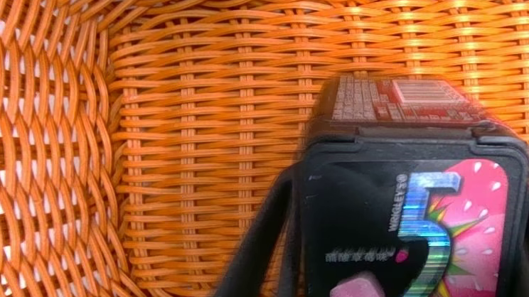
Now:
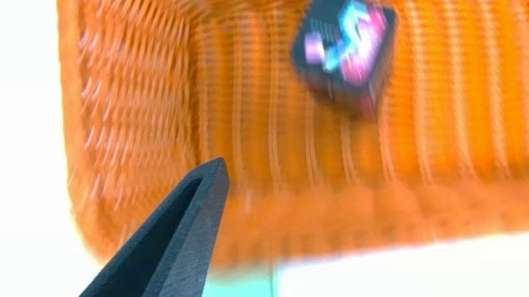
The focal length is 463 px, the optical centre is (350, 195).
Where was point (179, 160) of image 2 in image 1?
[97, 255]
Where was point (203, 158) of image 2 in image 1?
[137, 245]
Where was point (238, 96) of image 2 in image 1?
[189, 147]
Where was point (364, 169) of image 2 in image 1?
hidden
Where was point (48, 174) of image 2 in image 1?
out of view
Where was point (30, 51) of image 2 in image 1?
out of view
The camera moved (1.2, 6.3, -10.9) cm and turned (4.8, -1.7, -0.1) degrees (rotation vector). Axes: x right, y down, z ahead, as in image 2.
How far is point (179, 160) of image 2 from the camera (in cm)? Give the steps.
Same point in image 1: (97, 255)
Lens distortion: small
With the camera's turn undone = (97, 255) rotated by (-4.8, 1.7, 0.1) degrees = (111, 293)
Shift in y = 293 - 160 = 133 px
Pixels from centre = 293 - 195 = 98 px
Depth = (focal length * move down - pixels from centre * move ahead) / shift = (463 * 6.3 - 98 * (-10.9)) / 133 = (2916.9 - (-1068.2)) / 133 = 3985.1 / 133 = 30.0 cm
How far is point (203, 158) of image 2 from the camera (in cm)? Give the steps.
Same point in image 1: (137, 245)
Lens distortion: small
With the camera's turn undone = (137, 245) rotated by (-4.8, 1.7, 0.1) degrees = (151, 283)
Shift in y = 283 - 158 = 125 px
Pixels from centre = 283 - 195 = 88 px
Depth = (focal length * move down - pixels from centre * move ahead) / shift = (463 * 6.3 - 88 * (-10.9)) / 125 = (2916.9 - (-959.2)) / 125 = 3876.1 / 125 = 31.0 cm
